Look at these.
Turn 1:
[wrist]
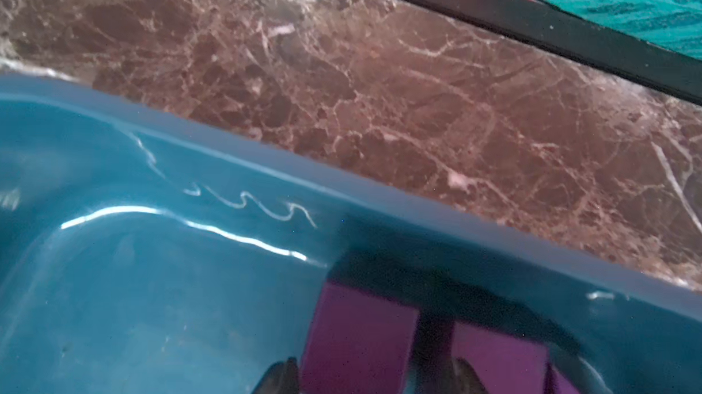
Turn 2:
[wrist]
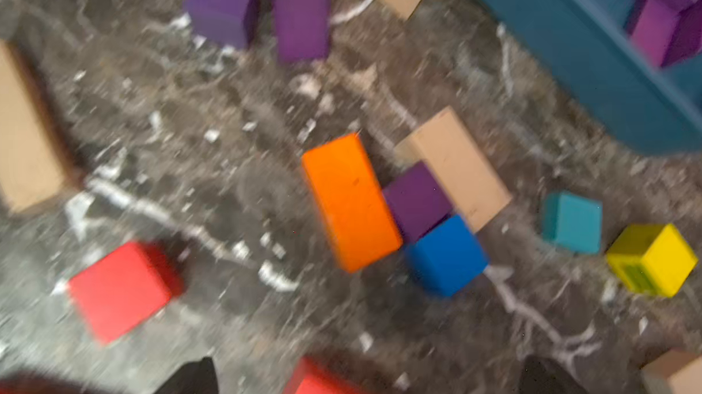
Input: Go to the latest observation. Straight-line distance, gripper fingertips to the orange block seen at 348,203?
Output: about 10.1 cm
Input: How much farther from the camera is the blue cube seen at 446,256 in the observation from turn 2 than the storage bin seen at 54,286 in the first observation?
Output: 6.7 cm
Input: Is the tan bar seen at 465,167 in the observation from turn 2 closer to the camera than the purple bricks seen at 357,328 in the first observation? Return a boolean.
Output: false
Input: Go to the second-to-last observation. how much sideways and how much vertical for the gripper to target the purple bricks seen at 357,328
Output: left by 0.2 cm and up by 0.1 cm
